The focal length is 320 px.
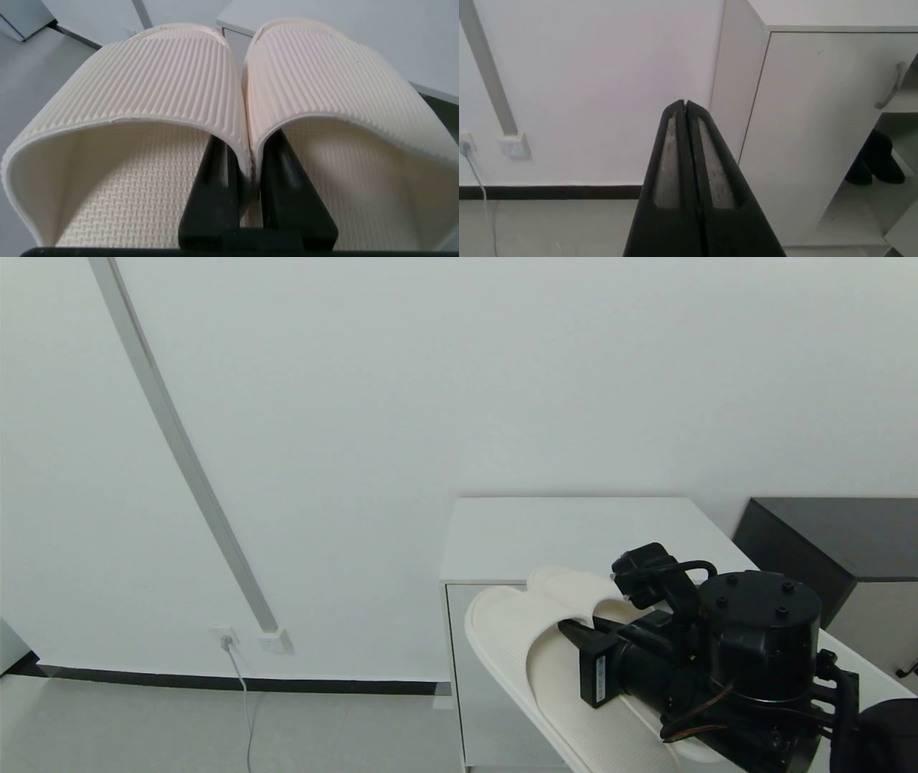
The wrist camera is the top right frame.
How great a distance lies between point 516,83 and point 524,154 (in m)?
0.226

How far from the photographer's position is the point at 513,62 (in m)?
0.707

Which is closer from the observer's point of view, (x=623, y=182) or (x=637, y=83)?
(x=637, y=83)

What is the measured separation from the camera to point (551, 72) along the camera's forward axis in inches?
28.87

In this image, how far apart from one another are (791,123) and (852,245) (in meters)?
0.537

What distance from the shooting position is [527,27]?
0.660 meters

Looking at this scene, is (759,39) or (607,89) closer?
(759,39)

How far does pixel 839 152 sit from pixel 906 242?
40.8 cm

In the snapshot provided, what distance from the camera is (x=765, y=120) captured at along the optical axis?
53.9 cm

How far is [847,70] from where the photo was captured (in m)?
0.500

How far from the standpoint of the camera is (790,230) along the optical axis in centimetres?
81.0

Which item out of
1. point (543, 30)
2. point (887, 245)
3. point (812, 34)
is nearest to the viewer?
point (812, 34)

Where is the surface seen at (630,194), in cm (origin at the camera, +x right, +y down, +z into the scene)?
(-19.3, 21.8, 104.0)

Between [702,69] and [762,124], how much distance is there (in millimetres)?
282

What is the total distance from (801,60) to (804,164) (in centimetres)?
24.3

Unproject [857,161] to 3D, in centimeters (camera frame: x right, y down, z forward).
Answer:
(40.9, 8.0, 81.1)

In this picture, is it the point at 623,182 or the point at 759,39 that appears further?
the point at 623,182

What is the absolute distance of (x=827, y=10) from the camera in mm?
491

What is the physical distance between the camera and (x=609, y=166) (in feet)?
3.158

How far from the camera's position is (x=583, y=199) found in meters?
1.031

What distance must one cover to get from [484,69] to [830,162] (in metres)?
0.777

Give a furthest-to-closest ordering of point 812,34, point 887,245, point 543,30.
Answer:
point 887,245, point 543,30, point 812,34

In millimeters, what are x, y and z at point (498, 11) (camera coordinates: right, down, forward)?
(-401, -248, 631)
